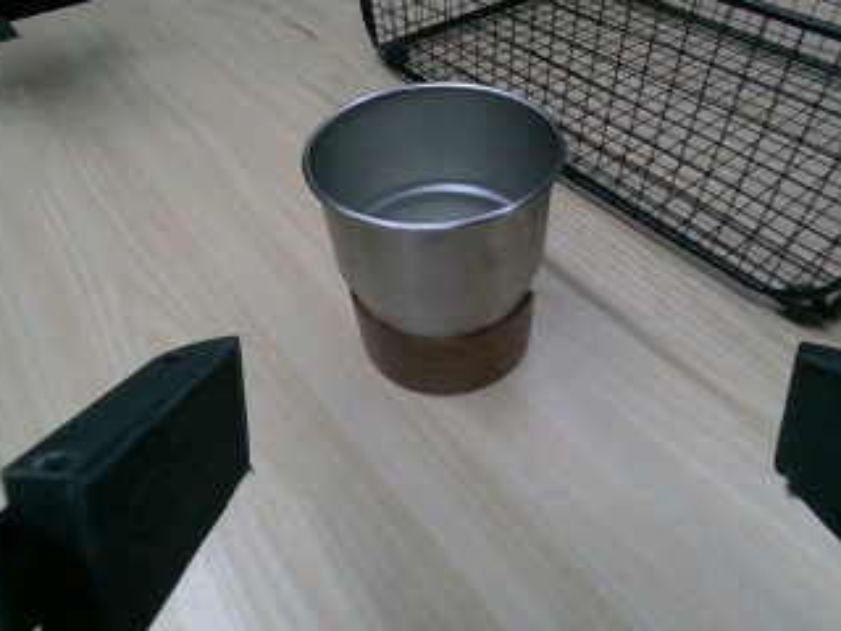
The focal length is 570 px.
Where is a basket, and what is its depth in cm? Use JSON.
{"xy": [734, 166], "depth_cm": 29.4}
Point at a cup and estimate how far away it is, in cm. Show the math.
Pixel: (432, 161)
Opposite edges: (409, 88), (509, 370)
Size in the image = sqrt((509 - 409)^2 + (370 - 88)^2) = 299 px
Real size: about 10.7 cm
Distance = focal length * real size / size in the image = 570 * 10.7 / 299 = 20.4 cm
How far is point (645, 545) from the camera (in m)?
0.17
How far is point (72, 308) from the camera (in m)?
0.25
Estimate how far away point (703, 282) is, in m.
0.25
